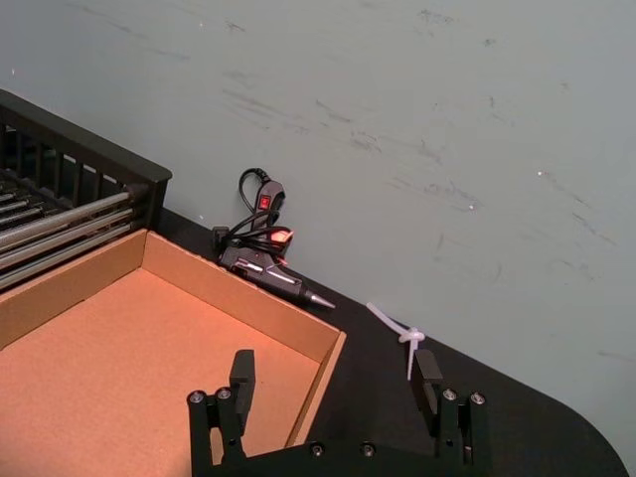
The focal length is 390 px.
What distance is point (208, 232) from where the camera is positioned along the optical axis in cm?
45.9

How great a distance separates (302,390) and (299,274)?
6.32 inches

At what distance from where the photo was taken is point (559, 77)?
1.009 feet

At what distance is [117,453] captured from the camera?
218mm

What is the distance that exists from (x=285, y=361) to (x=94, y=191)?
9.07 inches

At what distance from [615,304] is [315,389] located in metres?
0.288

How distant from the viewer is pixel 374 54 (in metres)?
0.343

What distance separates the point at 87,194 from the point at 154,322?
6.37 inches

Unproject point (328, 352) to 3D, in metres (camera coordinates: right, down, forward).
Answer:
(0.007, 0.090, 0.325)

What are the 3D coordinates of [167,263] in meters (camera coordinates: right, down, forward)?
(-0.137, 0.017, 0.350)

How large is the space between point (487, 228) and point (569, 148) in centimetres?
9.2

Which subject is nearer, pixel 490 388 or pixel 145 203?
pixel 145 203

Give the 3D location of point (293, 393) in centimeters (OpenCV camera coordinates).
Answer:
(-2.1, 11.4, 29.9)

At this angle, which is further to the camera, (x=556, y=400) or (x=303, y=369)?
(x=556, y=400)

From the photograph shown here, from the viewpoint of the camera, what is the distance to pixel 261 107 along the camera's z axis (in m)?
0.390

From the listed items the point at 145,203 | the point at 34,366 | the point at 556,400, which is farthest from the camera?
the point at 556,400

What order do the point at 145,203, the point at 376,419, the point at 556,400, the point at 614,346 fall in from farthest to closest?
the point at 556,400 → the point at 614,346 → the point at 145,203 → the point at 376,419

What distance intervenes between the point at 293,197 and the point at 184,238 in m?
0.130

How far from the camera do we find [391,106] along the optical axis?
0.353 metres

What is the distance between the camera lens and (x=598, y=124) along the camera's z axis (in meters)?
0.311

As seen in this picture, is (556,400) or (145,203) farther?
(556,400)

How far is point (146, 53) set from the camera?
16.12 inches

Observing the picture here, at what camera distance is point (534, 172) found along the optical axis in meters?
0.336
